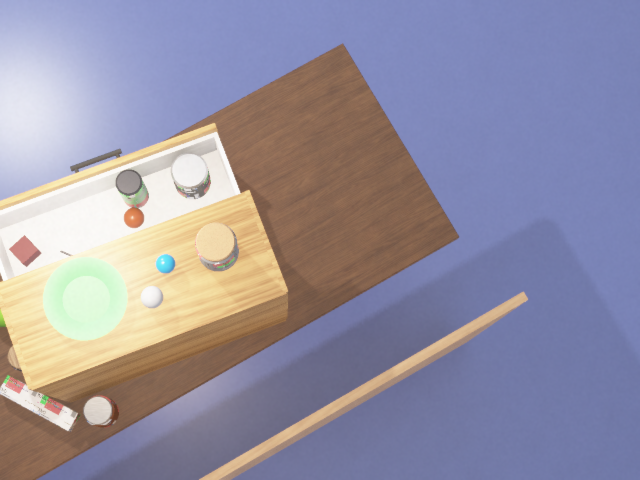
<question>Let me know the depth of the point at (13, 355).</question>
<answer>2.75 m</answer>
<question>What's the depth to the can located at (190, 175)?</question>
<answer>2.54 m</answer>
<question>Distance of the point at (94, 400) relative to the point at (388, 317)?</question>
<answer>1.10 m</answer>
